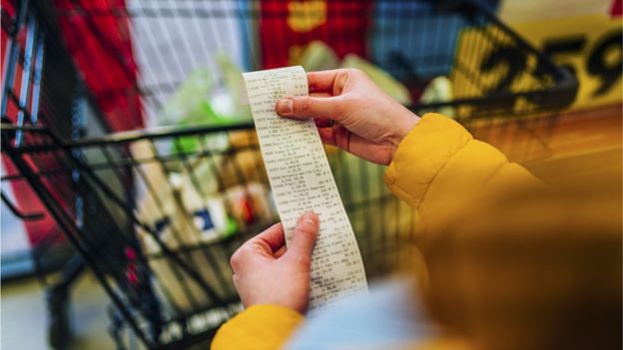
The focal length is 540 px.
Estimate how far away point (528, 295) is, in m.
0.418
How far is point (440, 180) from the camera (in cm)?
64.7
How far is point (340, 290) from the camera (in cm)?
60.9
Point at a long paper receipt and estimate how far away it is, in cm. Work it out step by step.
Location: (305, 185)
Endpoints: (265, 72), (346, 297)
Apparent span = √((346 - 265)² + (297 - 72)²) = 239 px
Physical span ≈ 29.0 cm
Depth = focal length · physical span / apparent span = 540 · 29.0 / 239 = 65.5 cm
